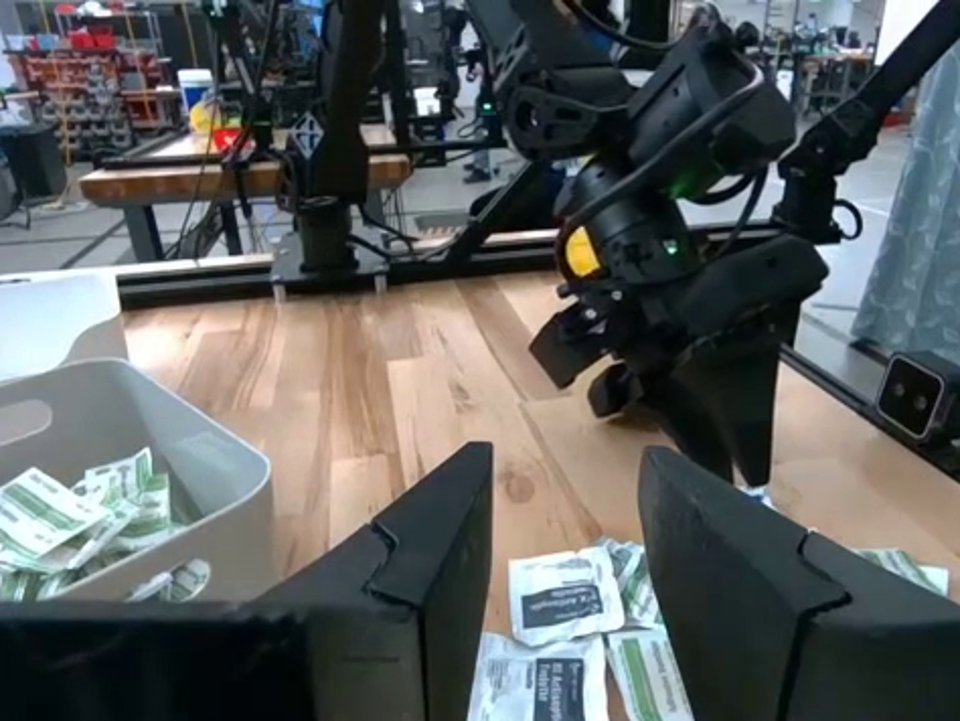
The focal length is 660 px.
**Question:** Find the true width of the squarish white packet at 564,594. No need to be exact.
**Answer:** 5 centimetres

